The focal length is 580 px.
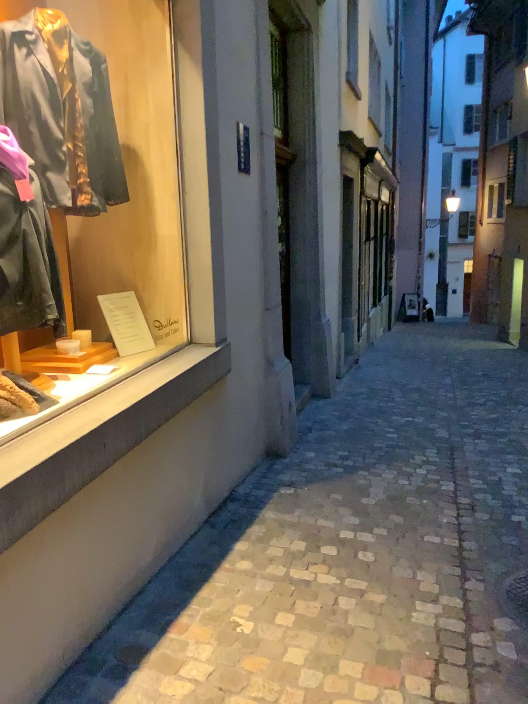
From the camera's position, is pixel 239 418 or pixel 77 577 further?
pixel 239 418

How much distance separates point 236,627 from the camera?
2.18 m

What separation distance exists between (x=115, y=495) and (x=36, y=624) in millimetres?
526

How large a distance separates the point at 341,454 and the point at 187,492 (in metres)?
1.83

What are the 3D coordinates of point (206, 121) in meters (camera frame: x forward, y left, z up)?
(3.15, 0.31, 1.21)

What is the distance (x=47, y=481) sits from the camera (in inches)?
68.0

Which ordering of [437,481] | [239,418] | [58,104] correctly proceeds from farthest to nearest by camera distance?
[437,481]
[239,418]
[58,104]

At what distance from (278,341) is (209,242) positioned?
1.52 metres

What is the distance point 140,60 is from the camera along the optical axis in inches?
118

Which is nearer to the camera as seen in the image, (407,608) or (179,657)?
(179,657)

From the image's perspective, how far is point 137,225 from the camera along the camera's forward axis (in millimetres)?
3162

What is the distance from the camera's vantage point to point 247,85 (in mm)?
3430

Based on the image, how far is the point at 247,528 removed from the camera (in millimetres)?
3041

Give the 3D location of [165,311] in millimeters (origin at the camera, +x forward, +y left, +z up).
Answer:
(3223, 541, 185)

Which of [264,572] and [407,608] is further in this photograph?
[264,572]

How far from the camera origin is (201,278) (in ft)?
10.1

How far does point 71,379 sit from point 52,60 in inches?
54.1

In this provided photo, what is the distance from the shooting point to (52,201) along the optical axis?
8.34 ft

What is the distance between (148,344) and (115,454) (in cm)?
112

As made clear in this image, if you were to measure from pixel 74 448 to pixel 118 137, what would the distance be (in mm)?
1809

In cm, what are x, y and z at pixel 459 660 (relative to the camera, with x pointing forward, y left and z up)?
(206, -69, -111)

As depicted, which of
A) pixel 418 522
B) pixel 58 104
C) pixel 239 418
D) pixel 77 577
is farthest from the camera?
pixel 239 418

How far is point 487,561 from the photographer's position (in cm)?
280
